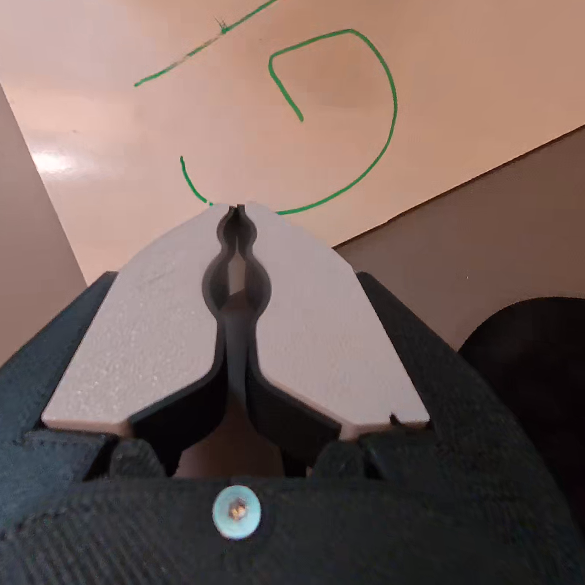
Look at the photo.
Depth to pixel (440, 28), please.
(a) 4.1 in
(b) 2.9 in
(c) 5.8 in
c
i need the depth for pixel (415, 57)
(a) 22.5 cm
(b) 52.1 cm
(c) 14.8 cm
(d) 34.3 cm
c
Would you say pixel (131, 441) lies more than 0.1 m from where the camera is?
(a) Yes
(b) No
b
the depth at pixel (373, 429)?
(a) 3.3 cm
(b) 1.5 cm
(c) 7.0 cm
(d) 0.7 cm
c
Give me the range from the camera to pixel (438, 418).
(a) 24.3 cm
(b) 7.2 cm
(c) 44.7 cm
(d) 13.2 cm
b
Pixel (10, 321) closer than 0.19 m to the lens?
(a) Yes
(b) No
a
